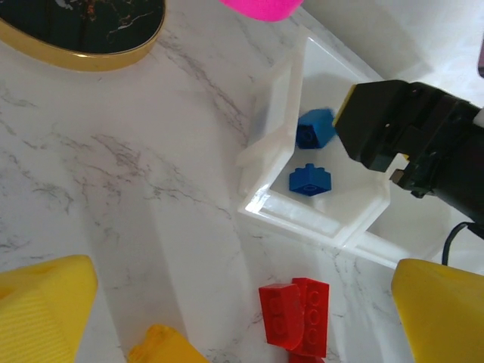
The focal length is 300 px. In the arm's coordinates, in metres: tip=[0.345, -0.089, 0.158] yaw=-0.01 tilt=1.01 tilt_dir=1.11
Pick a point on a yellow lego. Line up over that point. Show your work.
Yellow lego: pixel (163, 345)
Where the gripper would land: (127, 279)
Gap right in the picture ≈ 0.020 m
Gap up in the picture ≈ -0.040 m
Picture right, in the arm's axes = (cos(yaw), sin(yaw)) = (cos(-0.01), sin(-0.01)) = (1.000, -0.010)
Picture up, in the arm's axes = (-sin(yaw), cos(yaw)) = (0.010, 1.000)
Move = gap right × picture right + gap up × picture up = 0.020 × (1.000, -0.010) + (-0.040) × (0.010, 1.000) = (0.020, -0.040) m
New position = tip + move = (0.345, -0.089) + (0.020, -0.040) = (0.365, -0.129) m
Length of the move = √(0.020² + (-0.040)²) = 0.045 m
Lined up already (within 0.02 m)? 0.045 ≥ 0.02, so no
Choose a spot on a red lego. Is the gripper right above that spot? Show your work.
Red lego: pixel (280, 298)
Where the gripper would land: (127, 279)
Gap right in the picture ≈ 0.120 m
Gap up in the picture ≈ -0.012 m
Picture right, in the arm's axes = (cos(yaw), sin(yaw)) = (cos(-0.01), sin(-0.01)) = (1.000, -0.010)
Picture up, in the arm's axes = (-sin(yaw), cos(yaw)) = (0.010, 1.000)
Move = gap right × picture right + gap up × picture up = 0.120 × (1.000, -0.010) + (-0.012) × (0.010, 1.000) = (0.120, -0.013) m
New position = tip + move = (0.345, -0.089) + (0.120, -0.013) = (0.465, -0.102) m
Length of the move = √(0.120² + (-0.013)²) = 0.121 m
Lined up (within 0.02 m)? 0.121 ≥ 0.02, so no
